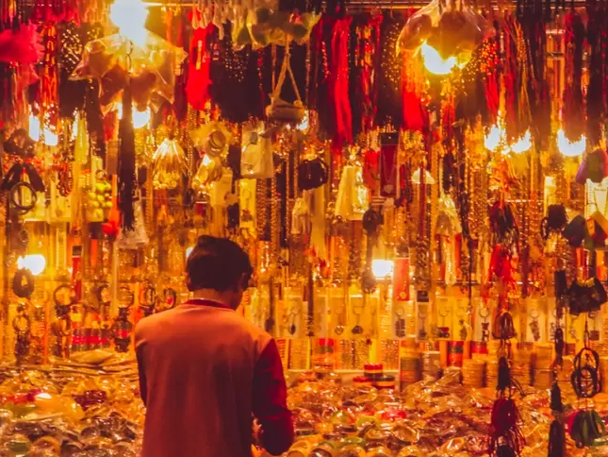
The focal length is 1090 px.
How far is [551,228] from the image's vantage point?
356 centimetres

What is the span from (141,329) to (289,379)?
2.00m

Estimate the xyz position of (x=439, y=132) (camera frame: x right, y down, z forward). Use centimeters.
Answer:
(56, -39, 449)

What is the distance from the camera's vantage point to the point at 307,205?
15.1ft

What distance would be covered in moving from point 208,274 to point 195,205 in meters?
1.97

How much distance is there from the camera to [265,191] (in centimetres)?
486

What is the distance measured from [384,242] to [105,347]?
1658mm

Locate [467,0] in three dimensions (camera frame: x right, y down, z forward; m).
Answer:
(0.43, -0.60, 2.90)

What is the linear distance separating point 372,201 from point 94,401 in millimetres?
1551

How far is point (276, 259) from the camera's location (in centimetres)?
519

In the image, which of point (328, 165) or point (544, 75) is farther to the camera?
point (328, 165)

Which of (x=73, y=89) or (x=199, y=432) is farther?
(x=73, y=89)

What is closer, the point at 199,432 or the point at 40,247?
the point at 199,432

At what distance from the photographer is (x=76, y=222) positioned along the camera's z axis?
5551mm

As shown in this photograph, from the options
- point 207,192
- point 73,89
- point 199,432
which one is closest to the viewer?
point 199,432

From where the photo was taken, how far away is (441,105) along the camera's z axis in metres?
4.04

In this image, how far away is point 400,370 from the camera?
5.22m

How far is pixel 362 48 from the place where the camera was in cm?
388

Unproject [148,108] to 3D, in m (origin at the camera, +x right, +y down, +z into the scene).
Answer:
(-0.51, -0.39, 3.71)

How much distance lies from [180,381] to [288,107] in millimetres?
1045

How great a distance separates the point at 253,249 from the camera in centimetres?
531

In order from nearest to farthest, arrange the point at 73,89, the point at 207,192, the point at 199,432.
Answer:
the point at 199,432 < the point at 73,89 < the point at 207,192

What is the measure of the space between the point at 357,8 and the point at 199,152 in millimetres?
1417
